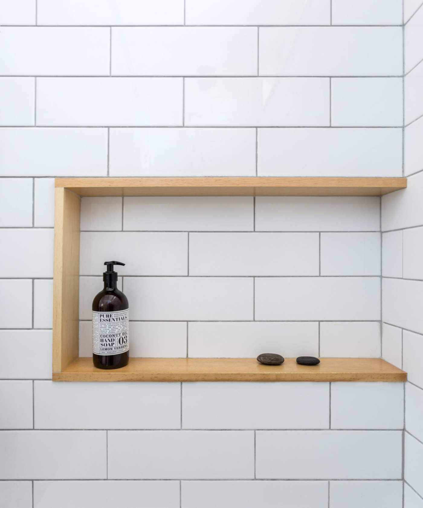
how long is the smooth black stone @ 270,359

0.057 m

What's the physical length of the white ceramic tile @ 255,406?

0.301 m

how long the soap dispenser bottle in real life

0.221 m

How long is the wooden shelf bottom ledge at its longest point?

0.725 m

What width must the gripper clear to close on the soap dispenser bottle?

0.074 m

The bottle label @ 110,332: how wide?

0.075 m

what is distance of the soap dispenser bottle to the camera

1.024 m

